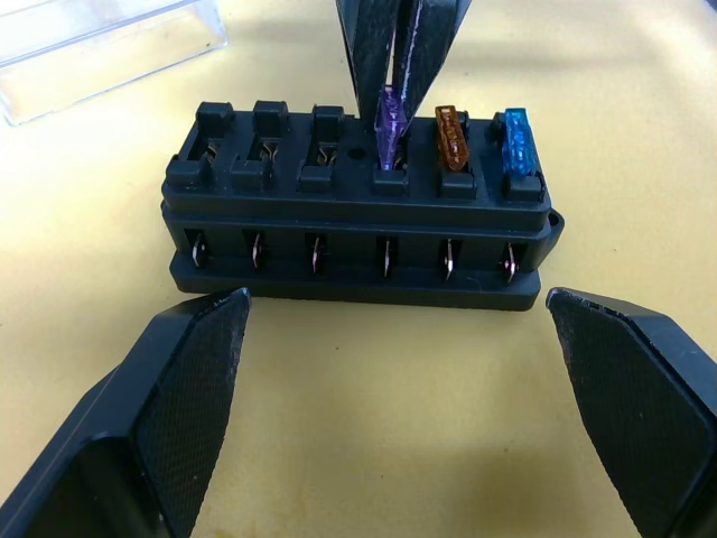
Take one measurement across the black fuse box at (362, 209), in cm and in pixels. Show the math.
True span ≈ 4.2 cm
Edge pixels: (357, 300), (367, 132)
Span in pixels = √((367 - 357)² + (300 - 132)²) = 168 px
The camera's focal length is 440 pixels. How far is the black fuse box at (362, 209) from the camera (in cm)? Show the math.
Distance = focal length · true span / span in pixels = 440 · 4.2 / 168 = 11.0 cm
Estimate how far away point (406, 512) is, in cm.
8.8
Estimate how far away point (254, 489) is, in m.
0.093
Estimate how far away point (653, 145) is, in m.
0.148
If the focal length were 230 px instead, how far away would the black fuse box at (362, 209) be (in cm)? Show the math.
Distance = focal length · true span / span in pixels = 230 · 4.2 / 168 = 5.8 cm
